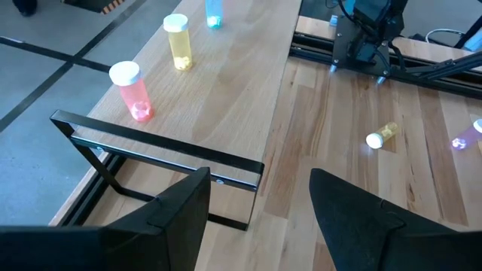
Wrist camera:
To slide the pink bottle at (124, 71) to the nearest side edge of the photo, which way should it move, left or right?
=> Left
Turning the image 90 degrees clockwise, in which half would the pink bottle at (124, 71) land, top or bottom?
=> Top
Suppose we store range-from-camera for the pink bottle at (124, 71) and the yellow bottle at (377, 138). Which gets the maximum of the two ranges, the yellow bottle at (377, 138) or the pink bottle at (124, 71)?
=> The yellow bottle
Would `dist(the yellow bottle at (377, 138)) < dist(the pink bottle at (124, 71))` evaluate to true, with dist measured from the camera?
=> No
